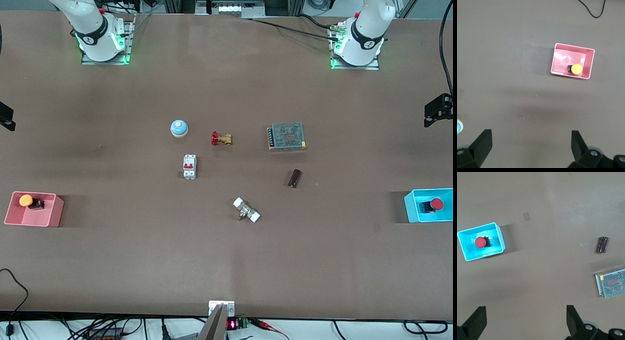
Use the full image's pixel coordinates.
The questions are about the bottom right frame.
Q: How far from the tips of my gripper is the red button at x=480, y=241?
1. 14.8 in
2. 31.6 in
3. 6.9 in
A: 1
